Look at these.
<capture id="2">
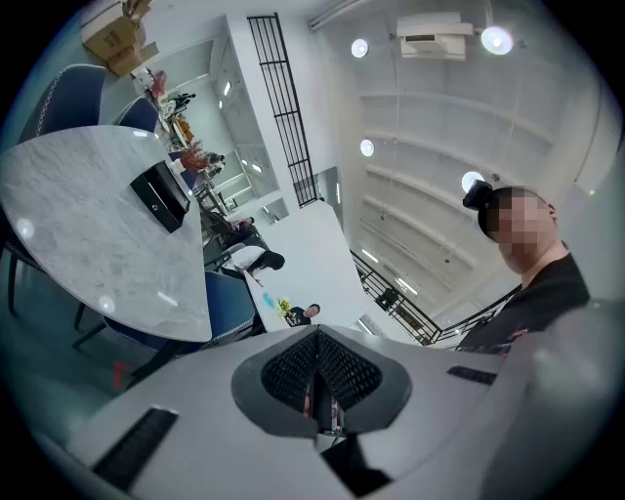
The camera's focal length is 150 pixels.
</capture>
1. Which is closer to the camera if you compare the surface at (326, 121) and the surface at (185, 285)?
the surface at (185, 285)
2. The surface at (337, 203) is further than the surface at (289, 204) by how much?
1.45 meters
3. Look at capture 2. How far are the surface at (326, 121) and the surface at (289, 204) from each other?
2.86 meters
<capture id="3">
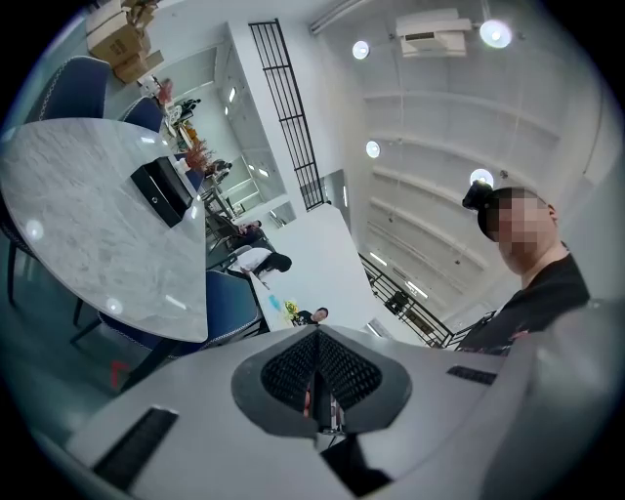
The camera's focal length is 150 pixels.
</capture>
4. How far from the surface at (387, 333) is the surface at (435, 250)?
3.63 meters
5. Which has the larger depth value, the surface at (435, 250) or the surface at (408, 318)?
the surface at (435, 250)
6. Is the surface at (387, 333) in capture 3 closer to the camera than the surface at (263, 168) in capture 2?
yes
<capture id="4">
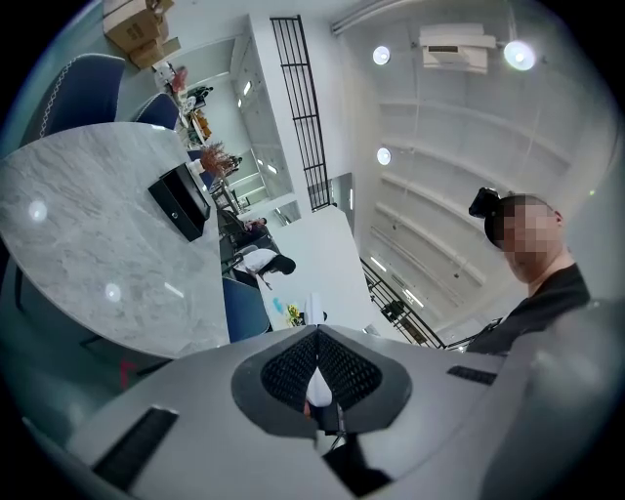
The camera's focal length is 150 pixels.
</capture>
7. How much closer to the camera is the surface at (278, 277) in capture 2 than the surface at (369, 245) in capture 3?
4.27 meters
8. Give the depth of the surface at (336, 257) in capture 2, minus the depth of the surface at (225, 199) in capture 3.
-1.65 meters
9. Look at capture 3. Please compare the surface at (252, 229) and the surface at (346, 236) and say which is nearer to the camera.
the surface at (252, 229)
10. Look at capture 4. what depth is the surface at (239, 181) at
5.10 meters
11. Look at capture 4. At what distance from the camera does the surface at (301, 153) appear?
3.70 meters
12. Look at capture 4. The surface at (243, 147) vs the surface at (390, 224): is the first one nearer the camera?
yes
